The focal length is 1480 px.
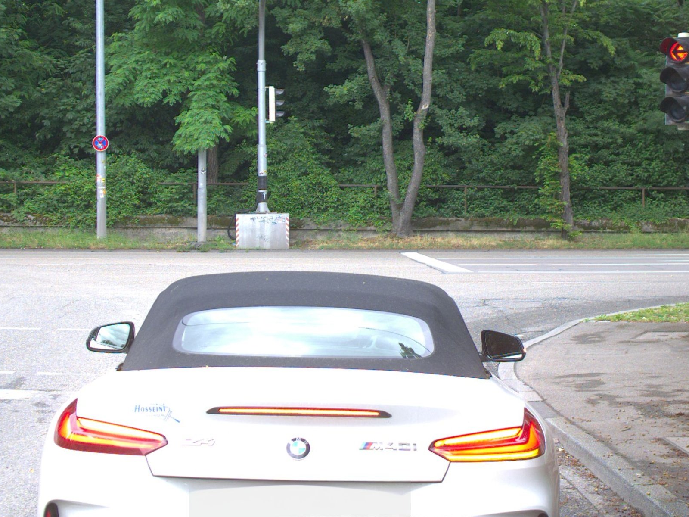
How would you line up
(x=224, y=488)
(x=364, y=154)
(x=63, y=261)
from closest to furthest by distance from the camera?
(x=224, y=488) → (x=63, y=261) → (x=364, y=154)

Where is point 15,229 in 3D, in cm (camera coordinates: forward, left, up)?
(4039, 902, 79)

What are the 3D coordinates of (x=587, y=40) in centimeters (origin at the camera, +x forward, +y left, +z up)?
(3928, -646, 576)

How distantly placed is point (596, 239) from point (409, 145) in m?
6.20

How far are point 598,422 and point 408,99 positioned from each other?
32.4m

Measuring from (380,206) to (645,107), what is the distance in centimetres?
804

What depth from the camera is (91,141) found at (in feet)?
139

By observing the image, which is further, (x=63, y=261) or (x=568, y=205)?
(x=568, y=205)

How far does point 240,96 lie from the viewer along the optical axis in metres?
47.2

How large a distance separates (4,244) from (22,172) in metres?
2.82

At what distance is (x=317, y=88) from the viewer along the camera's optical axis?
143ft

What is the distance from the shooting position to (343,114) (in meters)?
44.1

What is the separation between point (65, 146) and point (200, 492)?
41.1 metres

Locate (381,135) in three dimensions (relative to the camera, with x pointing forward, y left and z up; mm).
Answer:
(40647, -1029, 3369)

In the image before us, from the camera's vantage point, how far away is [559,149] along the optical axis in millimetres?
40246

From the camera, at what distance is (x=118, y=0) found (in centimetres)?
4419

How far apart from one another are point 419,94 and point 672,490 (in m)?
35.4

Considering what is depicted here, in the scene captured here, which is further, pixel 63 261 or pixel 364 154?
pixel 364 154

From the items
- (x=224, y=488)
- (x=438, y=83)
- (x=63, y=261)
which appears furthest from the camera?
(x=438, y=83)

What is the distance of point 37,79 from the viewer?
43.2 m

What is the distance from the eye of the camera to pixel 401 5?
41091 mm

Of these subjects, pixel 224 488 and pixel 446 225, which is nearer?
pixel 224 488

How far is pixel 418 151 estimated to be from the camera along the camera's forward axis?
41.7 m
